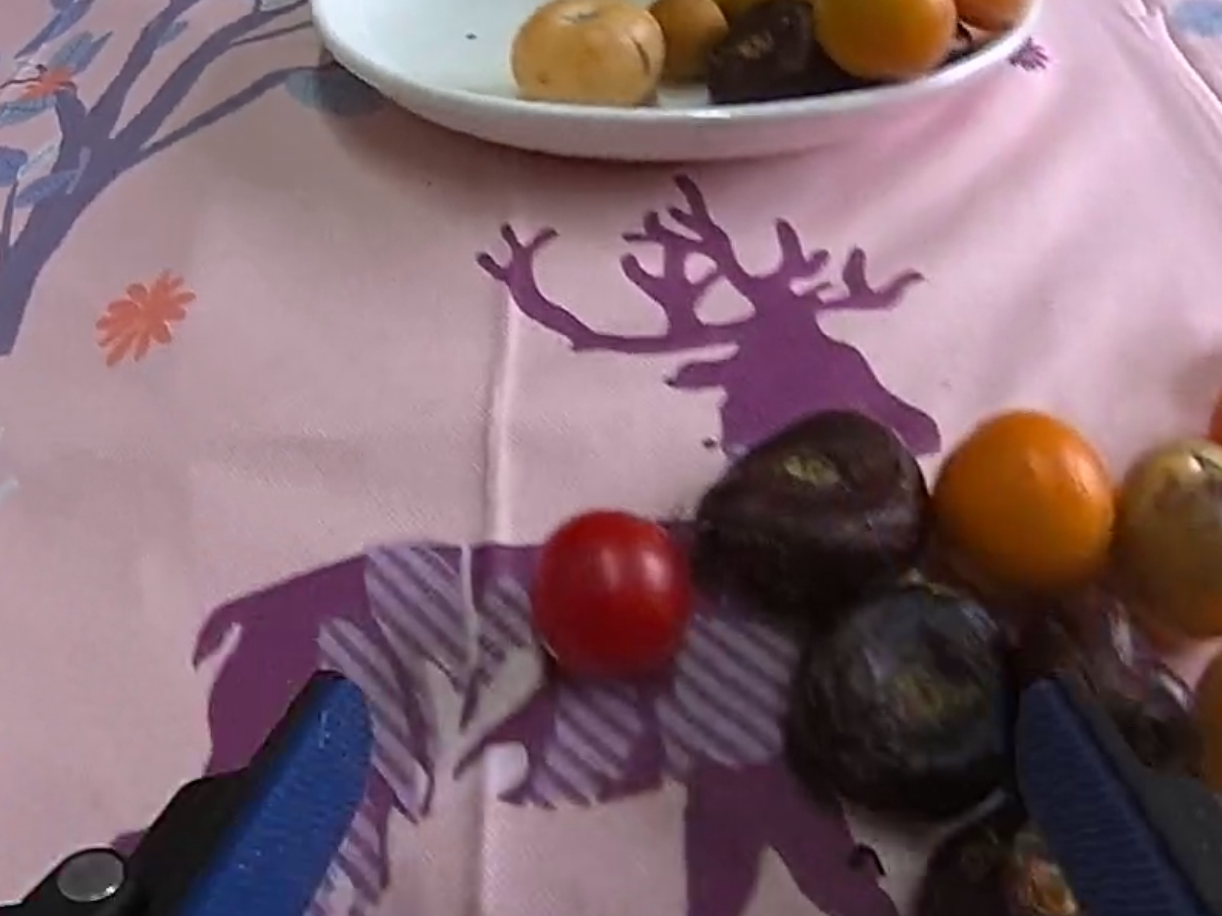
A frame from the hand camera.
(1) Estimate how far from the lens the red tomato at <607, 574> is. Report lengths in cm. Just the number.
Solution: 15.8
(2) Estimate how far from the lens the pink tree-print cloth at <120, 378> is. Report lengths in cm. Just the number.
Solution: 21.8
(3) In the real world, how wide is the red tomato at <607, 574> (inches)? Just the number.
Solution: 1.1
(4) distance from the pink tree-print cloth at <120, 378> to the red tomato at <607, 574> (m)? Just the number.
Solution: 0.154
